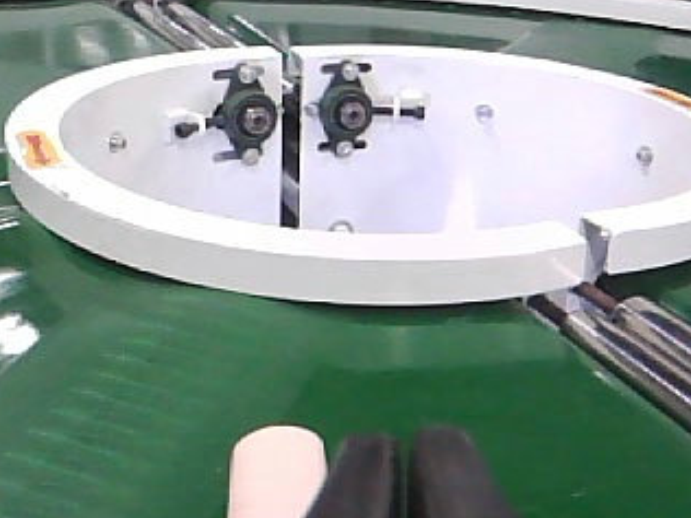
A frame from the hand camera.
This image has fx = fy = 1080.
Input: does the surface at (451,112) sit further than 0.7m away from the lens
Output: yes
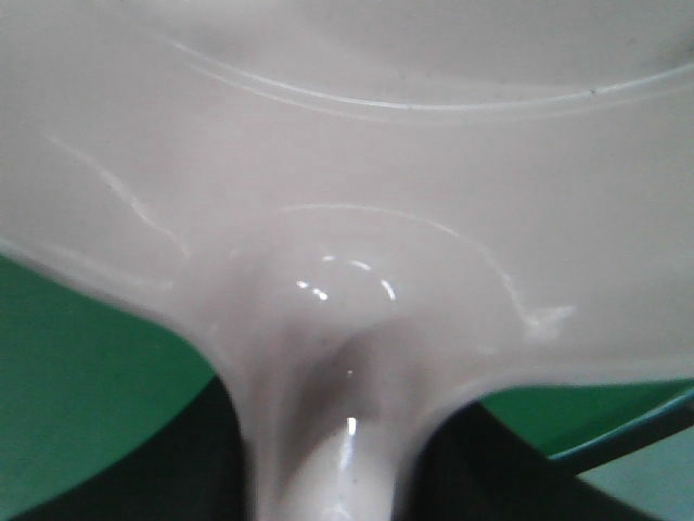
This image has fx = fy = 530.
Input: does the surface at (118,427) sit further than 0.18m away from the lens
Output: yes
